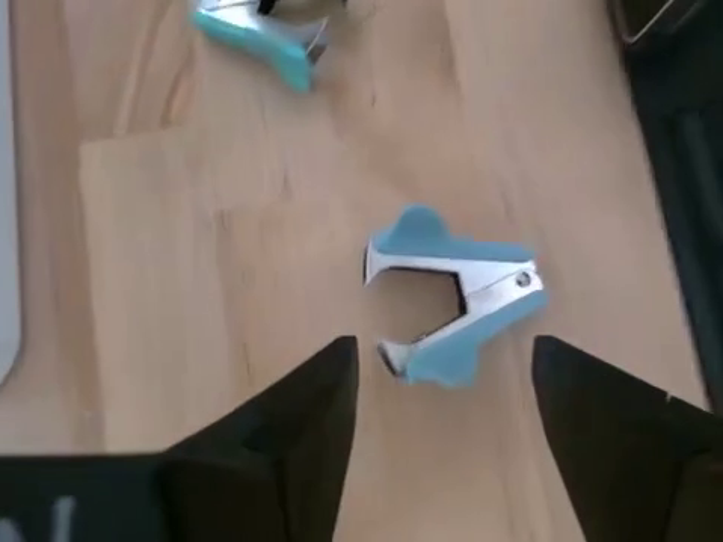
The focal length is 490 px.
1. Quick one: depth of the staple remover @ (456, 299)? Measure in centimeters. Round it. Write numbers in words.
sixteen centimetres
2. Quick one: depth of the spot at pixel (642, 33)? Measure in centimeters. Round it. Write numbers in words.
fourteen centimetres
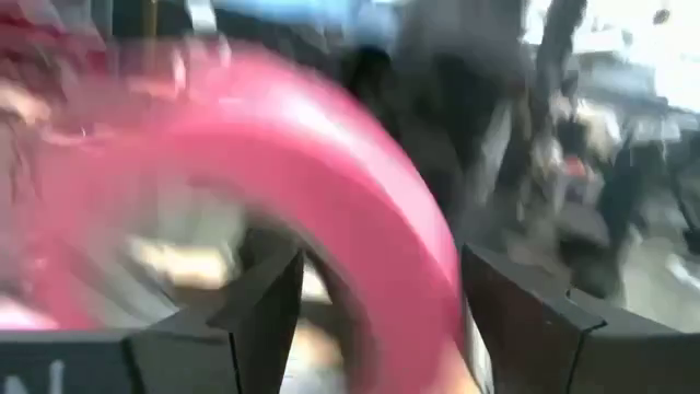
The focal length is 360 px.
3. Quick one: depth of the spot at pixel (222, 358)? Measure in centimeters. Round it. Write numbers in words.
five centimetres
4. Quick one: depth of the spot at pixel (416, 236)? Measure in centimeters. Round it. Write numbers in words.
eight centimetres
